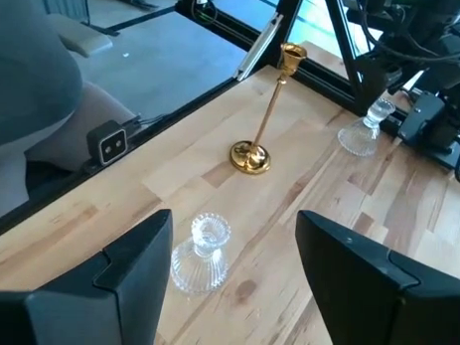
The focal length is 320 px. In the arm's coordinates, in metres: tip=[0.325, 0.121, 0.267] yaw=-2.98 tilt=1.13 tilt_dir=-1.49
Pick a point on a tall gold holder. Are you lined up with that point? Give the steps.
Tall gold holder: pixel (248, 154)
Where the gripper would land if it went straight down: below the picture
Error right in the picture: about 0.095 m
Error up in the picture: about 0.301 m
Picture right, in the arm's axes = (cos(yaw), sin(yaw)) = (cos(-2.98), sin(-2.98)) = (-0.987, -0.161)
Picture up, in the arm's axes = (-sin(yaw), cos(yaw)) = (0.161, -0.987)
Move = error right * picture right + error up * picture up = 0.095 * (-0.987, -0.161) + 0.301 * (0.161, -0.987) = (-0.045, -0.312) m
New position = tip + move = (0.325, 0.121) + (-0.045, -0.312) = (0.280, -0.191) m
Length of the move = sqrt((-0.045)^2 + (-0.312)^2) = 0.315 m
Lined up (within 0.02 m)? 0.315 >= 0.02, so no
